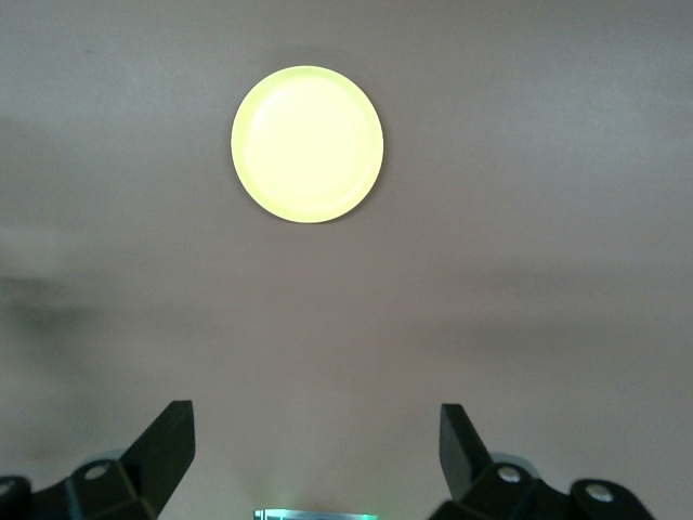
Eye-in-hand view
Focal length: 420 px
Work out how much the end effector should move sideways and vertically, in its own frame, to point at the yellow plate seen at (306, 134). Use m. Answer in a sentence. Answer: It's 0.038 meters left and 0.174 meters up in the gripper's frame.
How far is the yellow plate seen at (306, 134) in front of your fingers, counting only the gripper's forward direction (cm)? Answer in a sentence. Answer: Measured along the approach axis, the fingertips are short of the yellow plate seen at (306, 134) by 37.8 centimeters.
